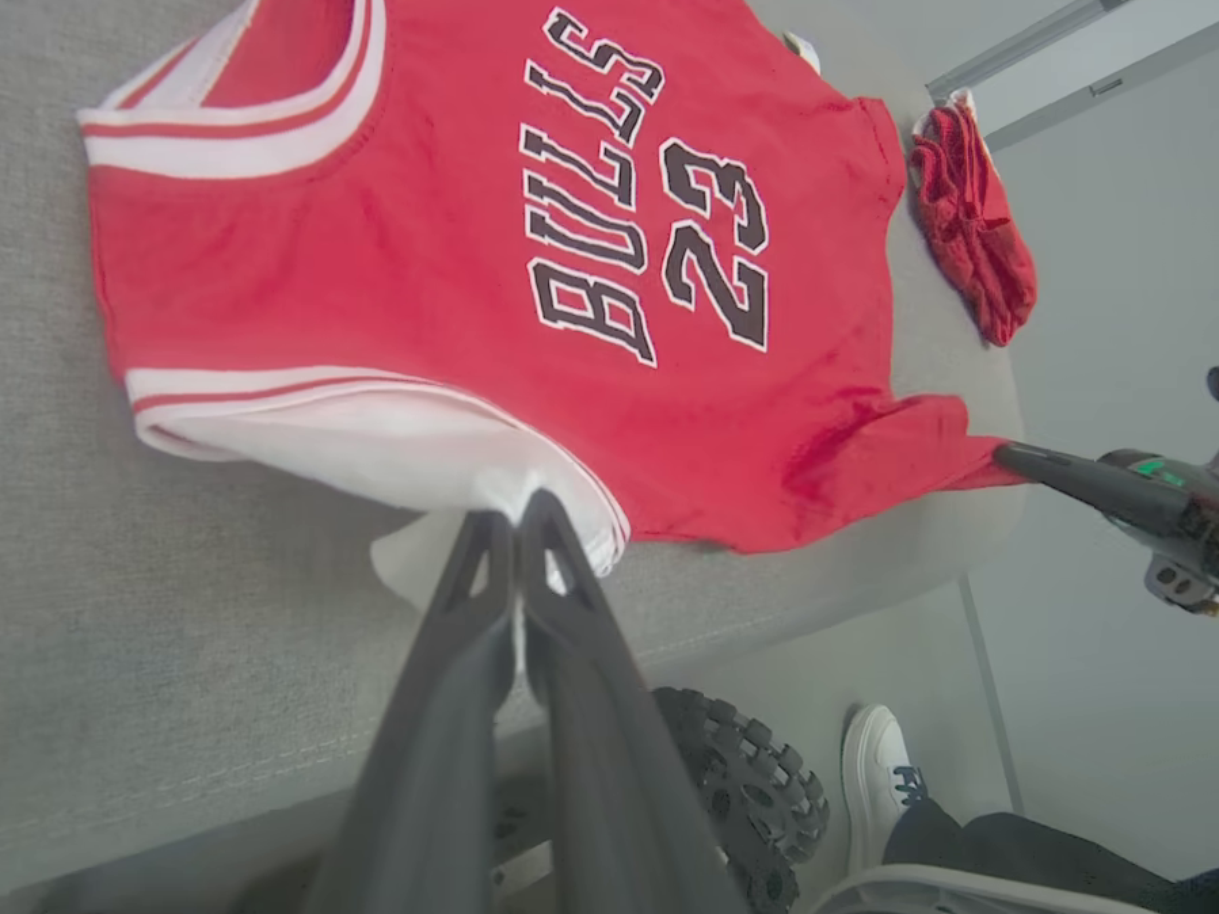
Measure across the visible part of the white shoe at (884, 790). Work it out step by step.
True size ≈ 18.2 cm
Opposite edges: (878, 705), (888, 839)
Apparent size = √((888 - 878)² + (839 - 705)²) = 134 px
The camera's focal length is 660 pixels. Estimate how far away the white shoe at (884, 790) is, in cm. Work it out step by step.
Depth = focal length × true size / apparent size = 660 × 18.2 / 134 = 89.6 cm
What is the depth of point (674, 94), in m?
0.313
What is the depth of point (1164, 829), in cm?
98.5
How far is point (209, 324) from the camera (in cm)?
17.0
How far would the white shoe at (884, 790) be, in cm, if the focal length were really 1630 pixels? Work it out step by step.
Depth = focal length × true size / apparent size = 1630 × 18.2 / 134 = 221.4 cm
